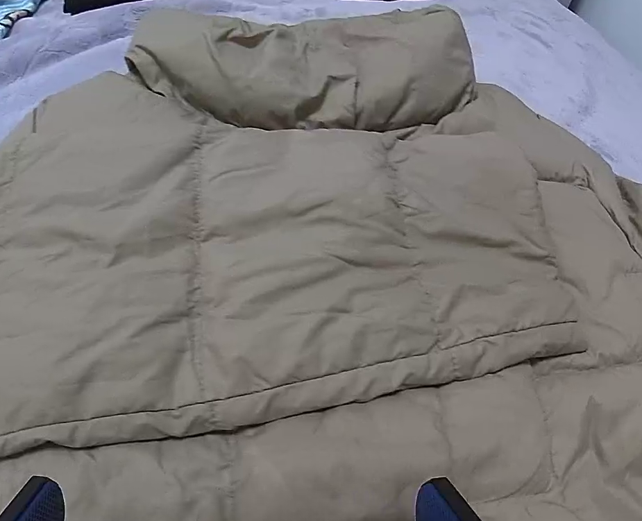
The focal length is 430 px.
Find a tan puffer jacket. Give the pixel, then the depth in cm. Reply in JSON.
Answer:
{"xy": [221, 271], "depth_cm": 17.2}

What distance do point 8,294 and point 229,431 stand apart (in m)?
0.114

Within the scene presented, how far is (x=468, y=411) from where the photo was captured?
0.548 feet

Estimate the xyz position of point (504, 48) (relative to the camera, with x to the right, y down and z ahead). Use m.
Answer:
(0.227, -0.261, 0.437)

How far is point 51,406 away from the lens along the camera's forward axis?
0.427 feet

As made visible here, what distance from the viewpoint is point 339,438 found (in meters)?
0.151

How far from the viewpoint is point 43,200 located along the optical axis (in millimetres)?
175

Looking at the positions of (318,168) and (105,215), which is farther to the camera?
(318,168)

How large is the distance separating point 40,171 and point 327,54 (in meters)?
0.187

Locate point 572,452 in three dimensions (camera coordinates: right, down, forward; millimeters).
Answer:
(123, 79, 162)

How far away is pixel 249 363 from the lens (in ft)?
0.509

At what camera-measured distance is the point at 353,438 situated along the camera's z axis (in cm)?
15.1

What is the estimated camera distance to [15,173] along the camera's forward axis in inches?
7.10

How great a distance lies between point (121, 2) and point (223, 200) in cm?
34.5

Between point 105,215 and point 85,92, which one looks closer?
point 105,215

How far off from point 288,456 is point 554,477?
0.123 metres

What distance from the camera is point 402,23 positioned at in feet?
0.910
